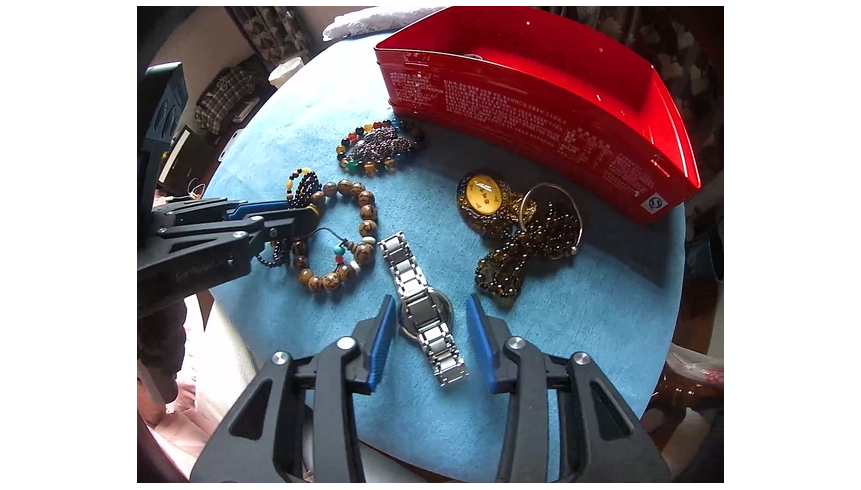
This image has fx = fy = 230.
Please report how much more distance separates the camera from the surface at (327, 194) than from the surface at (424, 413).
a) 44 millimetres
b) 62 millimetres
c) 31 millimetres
a) 44 millimetres

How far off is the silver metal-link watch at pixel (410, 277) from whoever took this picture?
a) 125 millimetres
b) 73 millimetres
a) 125 millimetres

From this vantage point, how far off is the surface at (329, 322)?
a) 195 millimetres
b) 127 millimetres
b) 127 millimetres

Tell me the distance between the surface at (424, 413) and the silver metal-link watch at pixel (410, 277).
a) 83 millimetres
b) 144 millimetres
a) 83 millimetres

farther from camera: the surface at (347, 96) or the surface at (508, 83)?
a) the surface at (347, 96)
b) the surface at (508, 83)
a) the surface at (347, 96)

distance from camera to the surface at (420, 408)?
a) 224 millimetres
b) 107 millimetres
b) 107 millimetres

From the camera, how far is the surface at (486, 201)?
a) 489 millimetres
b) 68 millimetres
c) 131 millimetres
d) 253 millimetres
c) 131 millimetres

